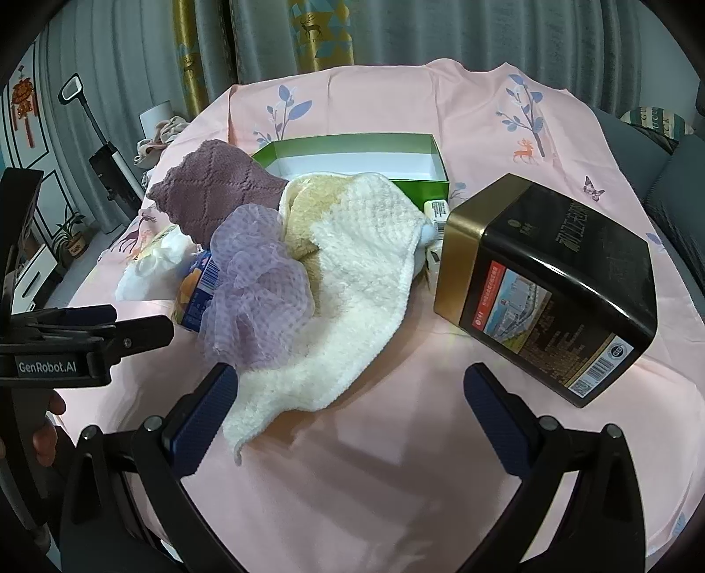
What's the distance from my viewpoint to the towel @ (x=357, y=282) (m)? About 0.146 meters
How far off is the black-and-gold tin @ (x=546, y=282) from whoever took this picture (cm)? About 11.5 centimeters
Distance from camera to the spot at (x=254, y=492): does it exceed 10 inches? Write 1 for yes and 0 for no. 0
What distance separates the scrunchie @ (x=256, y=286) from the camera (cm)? About 13.5 centimeters
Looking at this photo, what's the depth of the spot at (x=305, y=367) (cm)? About 15.4 centimeters
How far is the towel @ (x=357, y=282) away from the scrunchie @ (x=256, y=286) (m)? About 0.054 meters
